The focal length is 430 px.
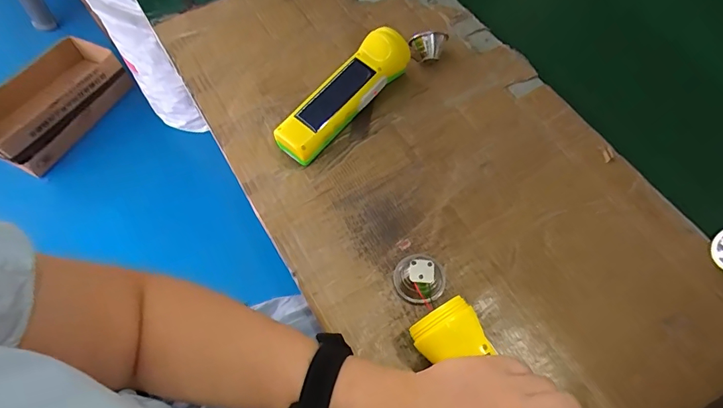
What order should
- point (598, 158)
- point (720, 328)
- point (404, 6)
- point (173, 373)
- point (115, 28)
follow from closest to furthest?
point (173, 373) < point (720, 328) < point (598, 158) < point (404, 6) < point (115, 28)

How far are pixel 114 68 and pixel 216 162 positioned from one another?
0.386m

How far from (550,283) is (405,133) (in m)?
0.200

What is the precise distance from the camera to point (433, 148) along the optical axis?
0.436m

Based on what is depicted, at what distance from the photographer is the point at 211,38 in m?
0.526

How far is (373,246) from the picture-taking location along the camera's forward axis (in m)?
0.396

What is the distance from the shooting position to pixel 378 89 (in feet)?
1.481

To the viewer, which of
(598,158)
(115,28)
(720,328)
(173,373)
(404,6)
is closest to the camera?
(173,373)

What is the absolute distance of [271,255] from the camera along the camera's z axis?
152.5cm

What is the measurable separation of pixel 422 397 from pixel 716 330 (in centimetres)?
26.8

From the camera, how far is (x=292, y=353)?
1.060 feet

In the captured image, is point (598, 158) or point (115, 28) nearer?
point (598, 158)

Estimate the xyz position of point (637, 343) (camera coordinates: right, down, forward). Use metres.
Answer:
(0.229, 0.116, 0.352)

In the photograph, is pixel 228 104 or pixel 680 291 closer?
pixel 680 291

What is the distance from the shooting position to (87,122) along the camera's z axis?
126.7cm

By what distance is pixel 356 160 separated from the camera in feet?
1.431

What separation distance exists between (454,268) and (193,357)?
0.220 metres

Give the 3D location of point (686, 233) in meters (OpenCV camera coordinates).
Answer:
(0.302, 0.027, 0.394)

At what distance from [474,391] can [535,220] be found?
18.6cm

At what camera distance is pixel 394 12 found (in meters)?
0.526

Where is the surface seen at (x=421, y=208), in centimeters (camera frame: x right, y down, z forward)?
(5.7, 0.4, 40.9)

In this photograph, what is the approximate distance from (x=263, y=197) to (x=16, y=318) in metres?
0.227

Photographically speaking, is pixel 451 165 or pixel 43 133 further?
pixel 43 133
